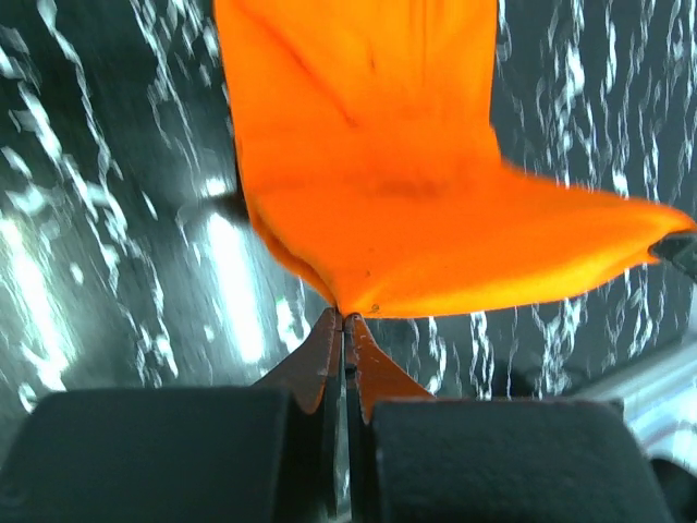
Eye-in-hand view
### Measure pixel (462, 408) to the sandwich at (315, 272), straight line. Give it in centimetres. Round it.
Not in view

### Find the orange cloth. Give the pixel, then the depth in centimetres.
(381, 163), 30 cm

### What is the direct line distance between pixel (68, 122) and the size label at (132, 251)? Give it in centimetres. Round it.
Not in the image

